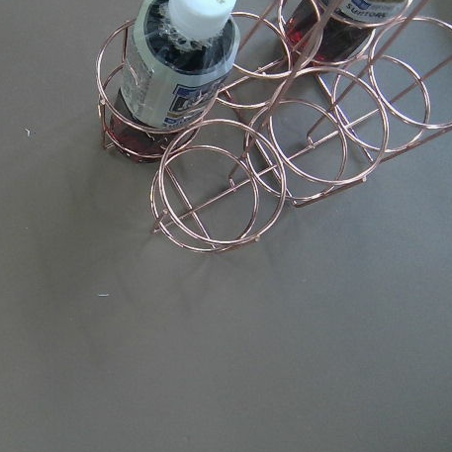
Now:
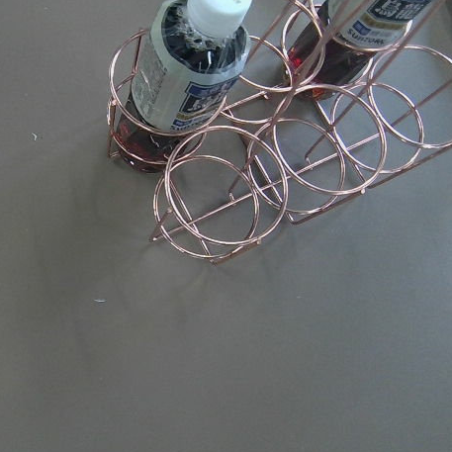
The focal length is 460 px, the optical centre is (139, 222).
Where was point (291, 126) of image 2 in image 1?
[291, 106]
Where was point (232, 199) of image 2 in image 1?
[233, 184]
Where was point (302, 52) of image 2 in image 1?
[301, 26]
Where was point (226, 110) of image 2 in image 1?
[224, 91]
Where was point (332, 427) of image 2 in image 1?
[339, 408]
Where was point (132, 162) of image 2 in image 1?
[127, 154]
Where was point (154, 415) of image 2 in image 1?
[162, 405]
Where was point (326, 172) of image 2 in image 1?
[329, 149]
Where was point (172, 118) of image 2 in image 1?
[163, 116]
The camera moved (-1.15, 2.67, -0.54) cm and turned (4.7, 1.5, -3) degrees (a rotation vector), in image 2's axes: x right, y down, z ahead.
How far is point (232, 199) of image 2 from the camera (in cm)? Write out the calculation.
In image 1: (233, 184)
Lens distortion: small
With the camera's turn undone = (233, 184) rotated by (-4.7, -1.5, 3) degrees = (221, 227)
Parallax in y = 227 − 199 = 28 px
Pixels from centre = 227 − 222 = 5 px
Depth = (focal length × move down − pixels from centre × move ahead) / parallax = (460 × 2.67 − 5 × (-0.54)) / 28 = (1228.2 − (-2.7)) / 28 = 1230.9 / 28 = 44.0 cm
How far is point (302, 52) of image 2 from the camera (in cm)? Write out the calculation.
In image 1: (301, 26)
Lens distortion: small
With the camera's turn undone = (301, 26) rotated by (-4.7, -1.5, 3) degrees = (292, 79)
Parallax in y = 79 − 52 = 27 px
Pixels from centre = 79 − 222 = -143 px
Depth = (focal length × move down − pixels from centre × move ahead) / parallax = (460 × 2.67 − (-143) × (-0.54)) / 27 = (1228.2 − 77.22) / 27 = 1150.98 / 27 = 42.6 cm
